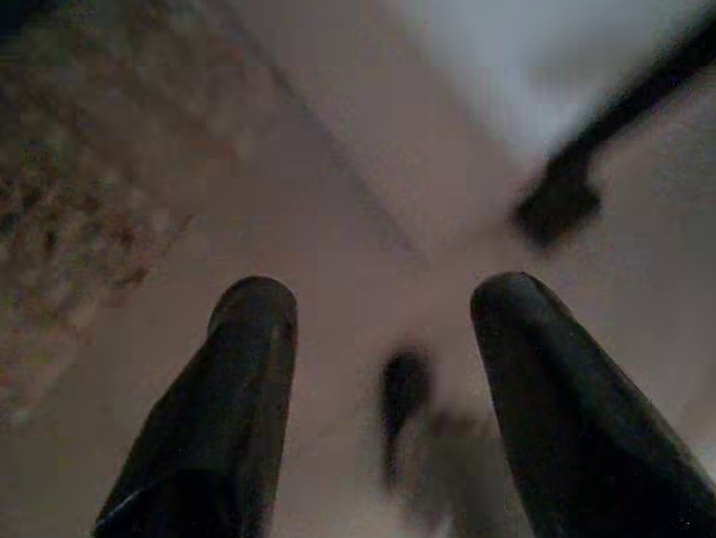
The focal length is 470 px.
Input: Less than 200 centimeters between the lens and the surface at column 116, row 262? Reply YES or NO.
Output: YES
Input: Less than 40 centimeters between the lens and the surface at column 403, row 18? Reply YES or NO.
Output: YES
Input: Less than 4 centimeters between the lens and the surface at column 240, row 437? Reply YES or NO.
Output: NO
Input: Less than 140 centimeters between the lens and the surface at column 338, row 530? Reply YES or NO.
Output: YES
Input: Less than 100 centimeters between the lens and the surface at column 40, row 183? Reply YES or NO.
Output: YES
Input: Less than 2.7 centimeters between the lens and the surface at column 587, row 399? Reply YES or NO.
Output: NO
